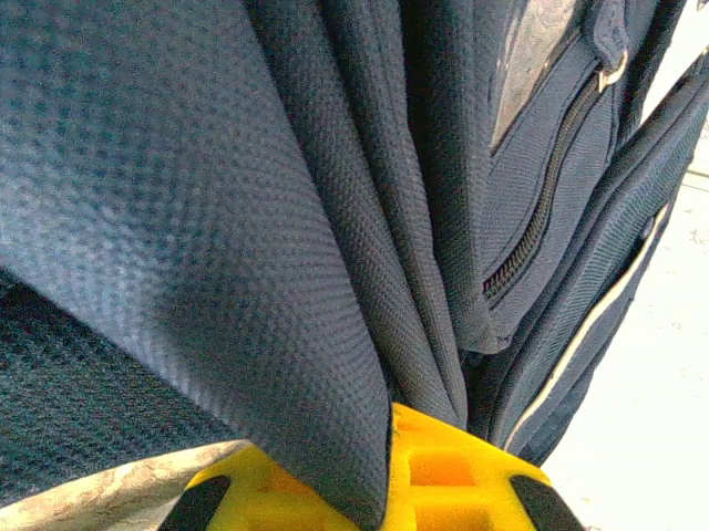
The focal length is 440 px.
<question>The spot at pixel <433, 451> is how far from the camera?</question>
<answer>~7.0 cm</answer>
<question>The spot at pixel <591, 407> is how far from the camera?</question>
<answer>~55.4 cm</answer>
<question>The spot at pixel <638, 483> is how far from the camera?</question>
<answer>~50.6 cm</answer>
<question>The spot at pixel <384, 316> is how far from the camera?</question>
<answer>~9.7 cm</answer>
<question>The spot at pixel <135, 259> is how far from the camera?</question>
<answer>~4.3 cm</answer>
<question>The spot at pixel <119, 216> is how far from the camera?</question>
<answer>~4.1 cm</answer>
